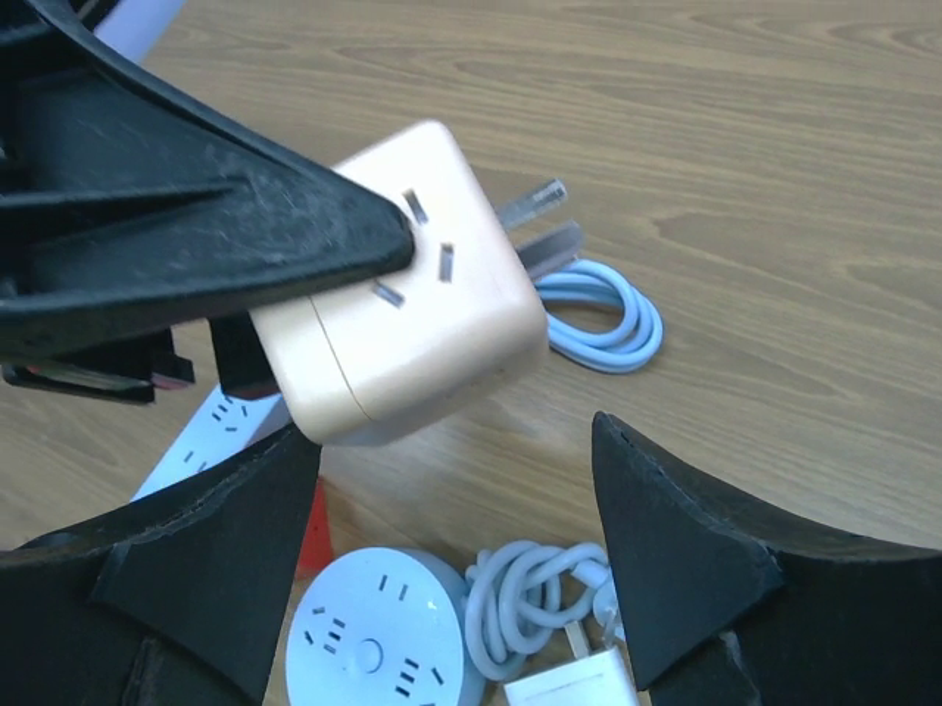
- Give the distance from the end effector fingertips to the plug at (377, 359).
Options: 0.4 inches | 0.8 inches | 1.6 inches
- 1.6 inches
